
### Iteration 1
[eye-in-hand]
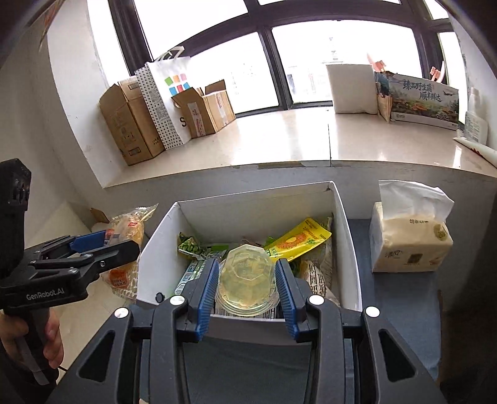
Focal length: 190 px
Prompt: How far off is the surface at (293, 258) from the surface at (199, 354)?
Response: 20.5 centimetres

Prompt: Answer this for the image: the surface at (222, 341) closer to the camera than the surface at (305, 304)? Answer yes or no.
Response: no

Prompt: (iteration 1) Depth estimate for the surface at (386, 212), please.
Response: 22.1 centimetres

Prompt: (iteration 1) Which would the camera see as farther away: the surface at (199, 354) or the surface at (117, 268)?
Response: the surface at (199, 354)


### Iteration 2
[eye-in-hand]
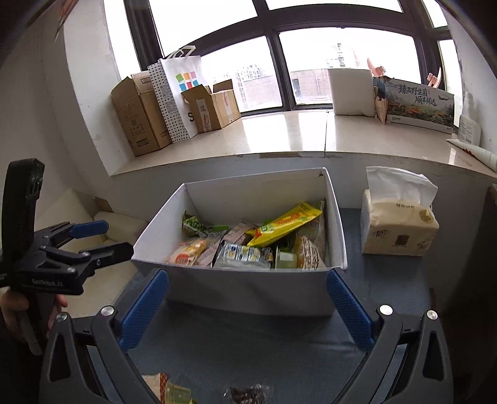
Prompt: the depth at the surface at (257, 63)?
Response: 69.4 centimetres

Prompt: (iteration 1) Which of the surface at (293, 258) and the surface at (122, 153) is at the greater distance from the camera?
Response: the surface at (122, 153)

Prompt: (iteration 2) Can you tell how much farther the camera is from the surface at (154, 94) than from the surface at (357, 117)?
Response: 13.5 centimetres

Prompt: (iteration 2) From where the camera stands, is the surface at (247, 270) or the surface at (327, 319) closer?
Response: the surface at (247, 270)

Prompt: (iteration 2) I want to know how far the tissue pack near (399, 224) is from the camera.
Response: 21.5 centimetres

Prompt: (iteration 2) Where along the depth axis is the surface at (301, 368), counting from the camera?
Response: 17.5 centimetres

